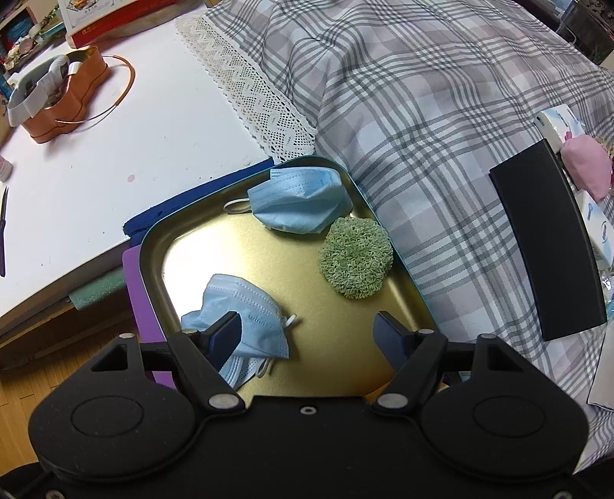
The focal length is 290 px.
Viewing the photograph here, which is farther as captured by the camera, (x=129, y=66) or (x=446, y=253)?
(x=129, y=66)

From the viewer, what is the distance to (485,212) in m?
0.200

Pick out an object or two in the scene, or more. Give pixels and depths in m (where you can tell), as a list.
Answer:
- pink pouch (585, 165)
- plaid bedspread (422, 96): 0.225 m
- gold-lined tin tray (269, 246): 0.254 m
- white counter (115, 154): 0.285 m
- green scrubber (355, 263): 0.214 m
- crumpled blue mask (299, 204): 0.216 m

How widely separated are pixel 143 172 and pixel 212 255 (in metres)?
0.144

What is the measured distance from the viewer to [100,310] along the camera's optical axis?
44.7cm

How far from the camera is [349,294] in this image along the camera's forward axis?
0.746 ft

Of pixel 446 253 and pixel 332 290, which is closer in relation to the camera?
pixel 446 253

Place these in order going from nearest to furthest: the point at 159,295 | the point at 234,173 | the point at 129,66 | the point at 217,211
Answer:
the point at 159,295
the point at 217,211
the point at 234,173
the point at 129,66

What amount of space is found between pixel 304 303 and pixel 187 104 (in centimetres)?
28.7

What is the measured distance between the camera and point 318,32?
26.7cm

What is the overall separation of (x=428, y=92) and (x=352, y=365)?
261mm

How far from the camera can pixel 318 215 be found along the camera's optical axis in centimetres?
23.0

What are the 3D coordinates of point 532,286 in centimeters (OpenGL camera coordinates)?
(18.9, -3.0, -18.8)

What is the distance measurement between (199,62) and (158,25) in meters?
0.204

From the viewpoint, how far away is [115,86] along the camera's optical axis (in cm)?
31.6

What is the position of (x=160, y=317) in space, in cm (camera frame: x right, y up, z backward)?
(-12.0, -5.3, -20.4)

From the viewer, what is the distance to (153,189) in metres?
0.276

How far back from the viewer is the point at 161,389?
0.060 metres
